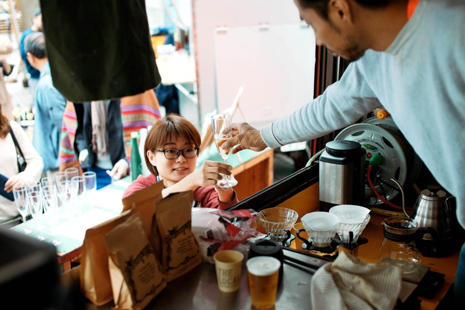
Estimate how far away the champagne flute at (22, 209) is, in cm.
198.7
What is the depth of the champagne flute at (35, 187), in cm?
199.8
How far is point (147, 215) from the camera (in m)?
0.97
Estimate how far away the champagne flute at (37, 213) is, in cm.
196.1
